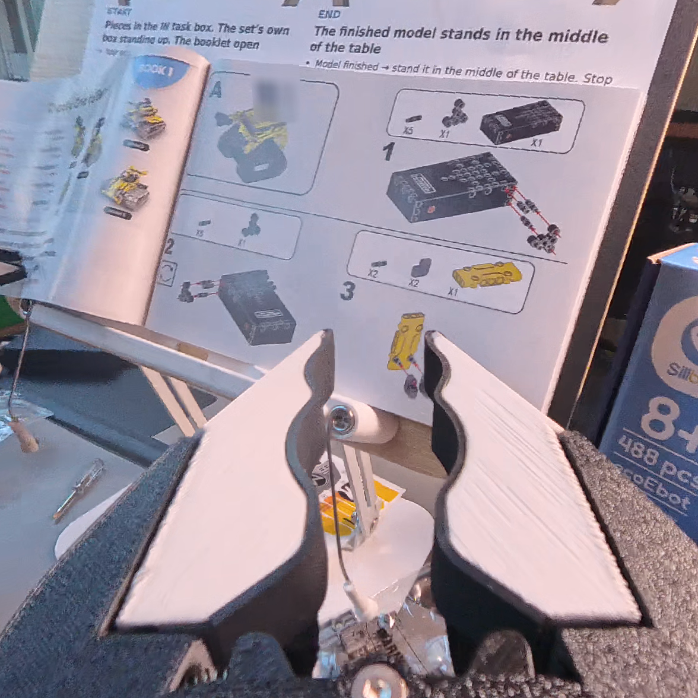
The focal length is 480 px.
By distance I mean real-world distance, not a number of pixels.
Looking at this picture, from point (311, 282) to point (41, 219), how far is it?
0.169 meters

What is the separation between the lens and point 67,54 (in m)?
0.293

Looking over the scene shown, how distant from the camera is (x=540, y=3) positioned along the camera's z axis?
17.5 centimetres

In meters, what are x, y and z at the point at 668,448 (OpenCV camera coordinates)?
(0.151, 0.048, 0.212)

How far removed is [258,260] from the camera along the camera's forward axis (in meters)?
0.211

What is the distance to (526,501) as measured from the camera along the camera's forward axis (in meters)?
0.076

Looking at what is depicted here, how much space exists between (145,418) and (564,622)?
464 mm

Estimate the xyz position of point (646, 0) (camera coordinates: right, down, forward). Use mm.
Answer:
(98, -113, 159)

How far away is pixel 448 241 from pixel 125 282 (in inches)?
5.93

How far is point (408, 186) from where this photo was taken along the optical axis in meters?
0.186

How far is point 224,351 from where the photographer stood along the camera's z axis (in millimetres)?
213

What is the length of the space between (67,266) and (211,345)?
0.084 meters

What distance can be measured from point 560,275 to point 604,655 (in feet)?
0.415

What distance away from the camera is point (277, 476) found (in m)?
0.084

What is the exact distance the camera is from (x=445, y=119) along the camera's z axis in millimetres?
182

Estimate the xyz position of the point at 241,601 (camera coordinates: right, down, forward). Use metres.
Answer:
(-0.014, 0.034, 0.063)

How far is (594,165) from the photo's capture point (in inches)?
6.17
